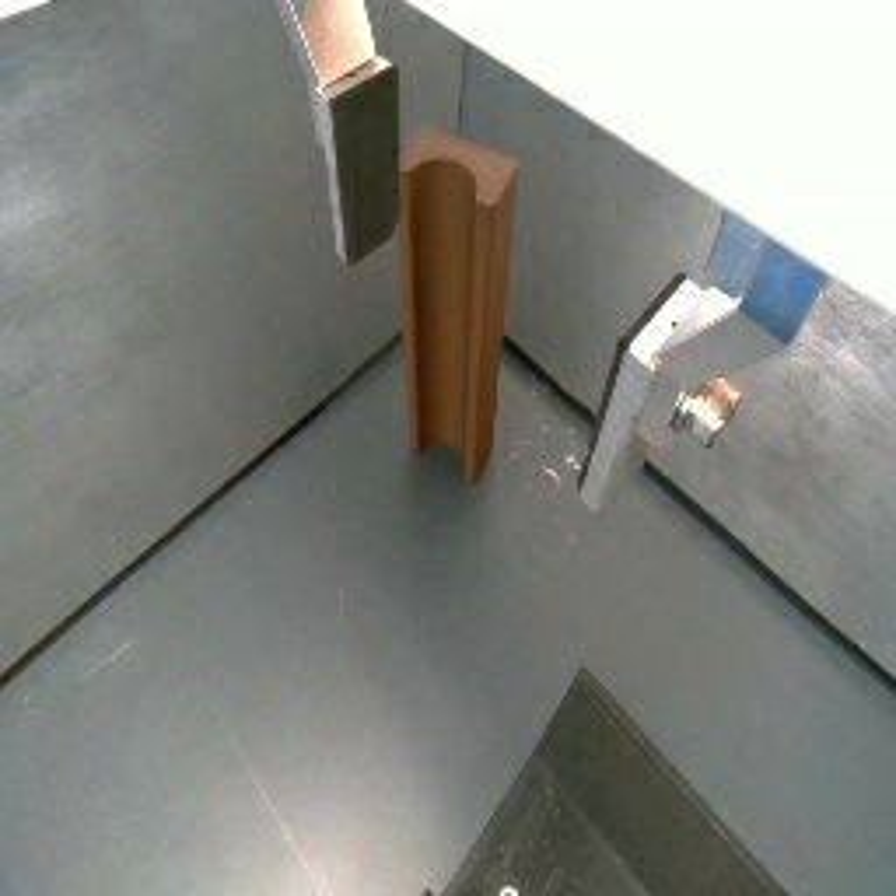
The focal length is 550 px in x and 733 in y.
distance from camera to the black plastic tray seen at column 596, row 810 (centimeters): 24.6
